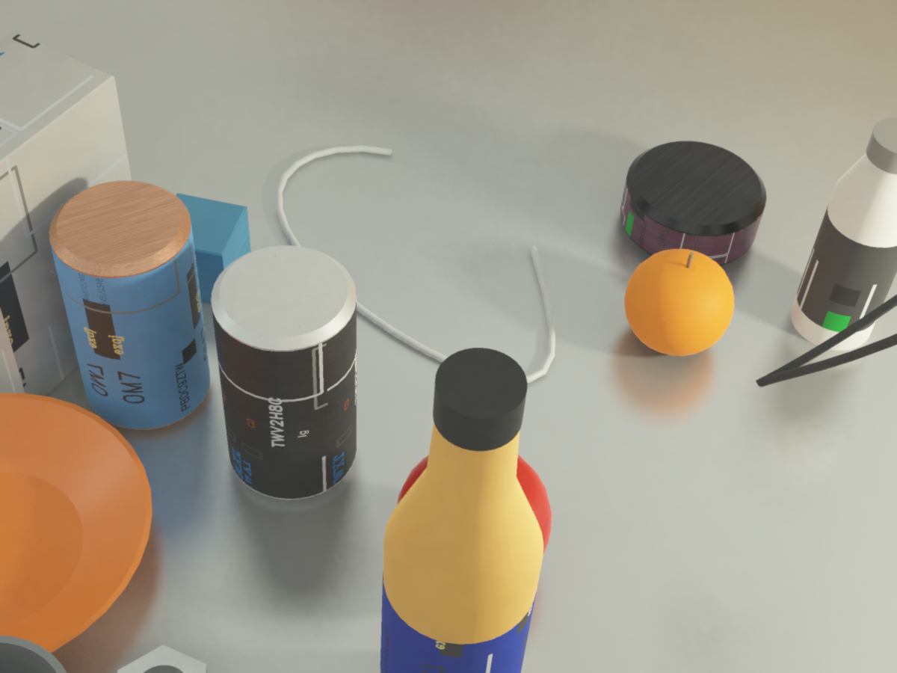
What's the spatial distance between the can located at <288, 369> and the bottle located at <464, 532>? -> 0.162 meters.
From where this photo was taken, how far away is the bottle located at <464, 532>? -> 0.460 meters.
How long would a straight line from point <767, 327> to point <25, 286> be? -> 0.411 meters.
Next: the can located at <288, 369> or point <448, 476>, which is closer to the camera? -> Point <448, 476>.
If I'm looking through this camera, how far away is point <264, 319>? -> 0.588 meters.
